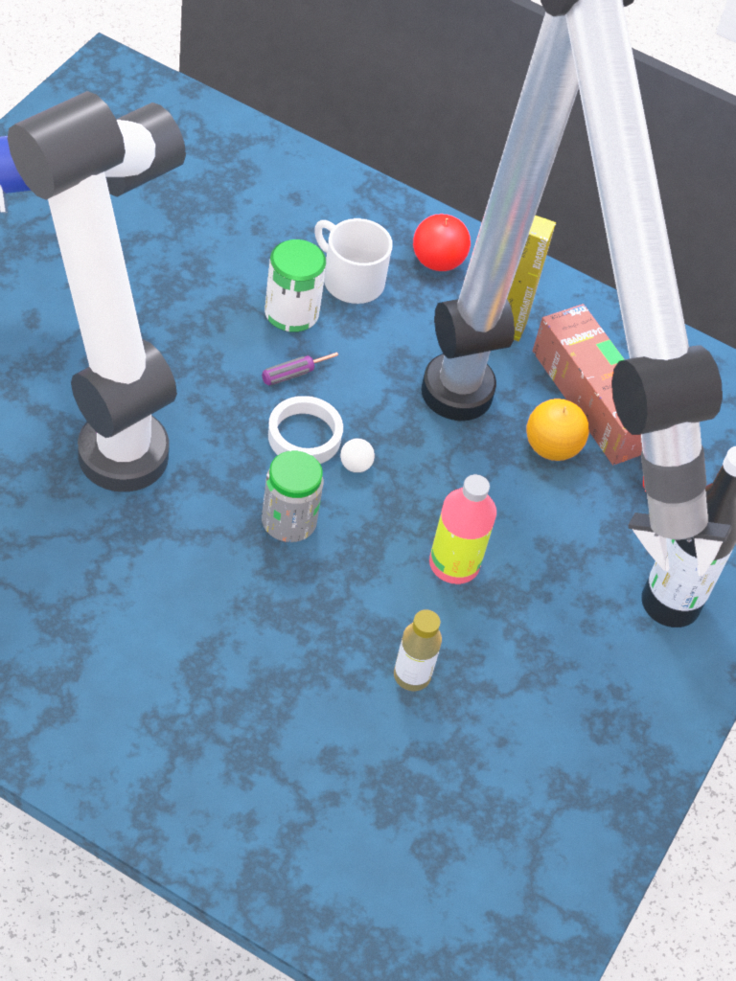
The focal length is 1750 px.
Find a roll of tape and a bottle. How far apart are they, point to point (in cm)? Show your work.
Roll of tape: at (311, 409), depth ~ 228.4 cm
Bottle: at (682, 581), depth ~ 208.5 cm
Offset in the image plane ~ 49.6 cm
Depth offset = 228.4 - 208.5 = 19.9 cm
Total distance = sqrt(offset in the image plane**2 + depth offset**2) = sqrt(49.6**2 + 19.9**2) = 53.4 cm
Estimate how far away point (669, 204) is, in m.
2.66
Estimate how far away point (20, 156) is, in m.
1.89
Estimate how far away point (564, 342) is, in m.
2.32
